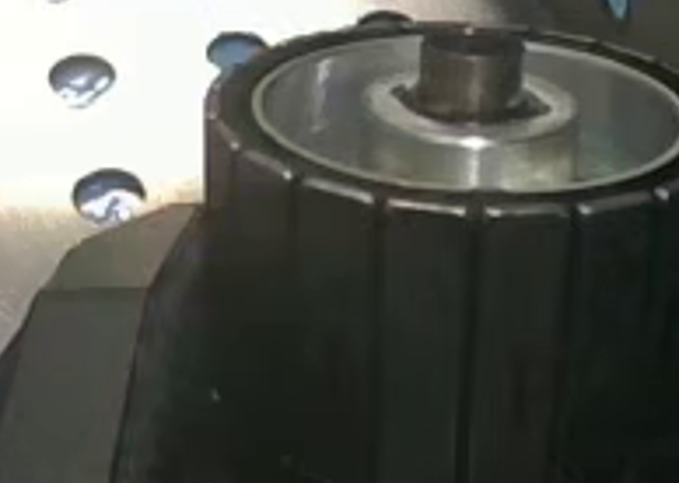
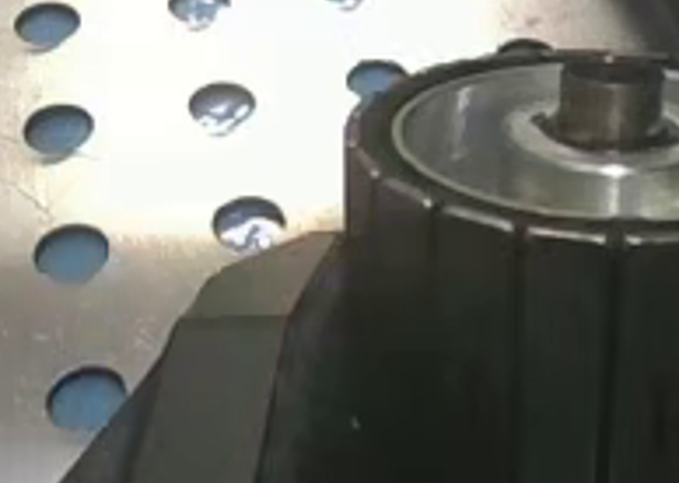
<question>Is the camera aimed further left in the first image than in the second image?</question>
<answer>no</answer>
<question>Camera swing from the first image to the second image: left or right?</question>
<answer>left</answer>
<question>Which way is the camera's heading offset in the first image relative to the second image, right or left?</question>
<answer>right</answer>
